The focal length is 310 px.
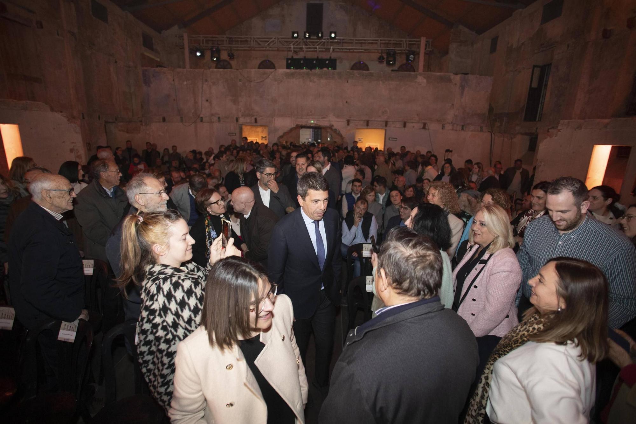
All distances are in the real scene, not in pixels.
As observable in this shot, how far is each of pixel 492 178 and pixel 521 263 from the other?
4.49 m

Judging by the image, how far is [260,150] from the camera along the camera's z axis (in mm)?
10742

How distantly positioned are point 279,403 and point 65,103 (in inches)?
437

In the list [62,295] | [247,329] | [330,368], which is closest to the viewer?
[247,329]

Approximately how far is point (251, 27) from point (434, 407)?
21.1 m

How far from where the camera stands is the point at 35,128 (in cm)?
792

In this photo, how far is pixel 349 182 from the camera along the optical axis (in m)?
6.73

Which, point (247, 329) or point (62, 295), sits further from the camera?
point (62, 295)

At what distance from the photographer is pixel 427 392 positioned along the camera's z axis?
1.09 metres

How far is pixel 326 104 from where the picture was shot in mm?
13773

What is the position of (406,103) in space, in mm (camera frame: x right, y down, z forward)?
(3864, -4734, 13477)

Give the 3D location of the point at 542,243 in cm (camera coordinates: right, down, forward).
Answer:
(183, 26, 251)

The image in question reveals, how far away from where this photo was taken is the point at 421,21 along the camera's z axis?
16078 mm

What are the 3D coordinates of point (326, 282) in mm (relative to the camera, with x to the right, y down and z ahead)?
(72, 578, 2521)

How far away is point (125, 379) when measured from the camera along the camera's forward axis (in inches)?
108

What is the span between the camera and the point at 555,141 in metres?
8.70

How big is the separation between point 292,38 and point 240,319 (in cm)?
1812

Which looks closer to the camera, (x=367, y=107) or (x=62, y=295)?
(x=62, y=295)

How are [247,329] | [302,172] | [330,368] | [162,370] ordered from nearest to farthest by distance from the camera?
[247,329] → [162,370] → [330,368] → [302,172]

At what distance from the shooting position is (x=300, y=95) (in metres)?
13.7

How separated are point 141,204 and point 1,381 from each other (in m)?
1.45

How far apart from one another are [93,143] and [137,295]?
10934 mm

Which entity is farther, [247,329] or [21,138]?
[21,138]
